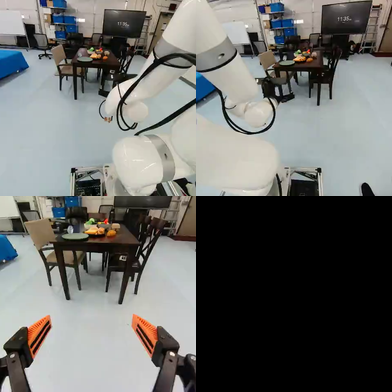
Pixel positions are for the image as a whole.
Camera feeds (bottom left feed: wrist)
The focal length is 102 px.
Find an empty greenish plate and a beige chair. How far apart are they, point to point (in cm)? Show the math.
Empty greenish plate: at (75, 236), depth ~ 93.7 cm
Beige chair: at (41, 233), depth ~ 117.3 cm
Difference across the image ~ 46.4 cm
Depth difference = 117.3 - 93.7 = 23.6 cm
Straight-line distance = sqrt(difference across the image**2 + depth difference**2) = sqrt(46.4**2 + 23.6**2) = 52.1 cm
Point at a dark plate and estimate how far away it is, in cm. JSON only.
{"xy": [98, 235], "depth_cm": 101.3}
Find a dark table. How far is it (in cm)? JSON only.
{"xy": [109, 241], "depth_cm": 86.3}
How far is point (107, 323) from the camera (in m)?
1.050
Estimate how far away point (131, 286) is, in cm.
151.4
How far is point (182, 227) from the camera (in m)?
3.918
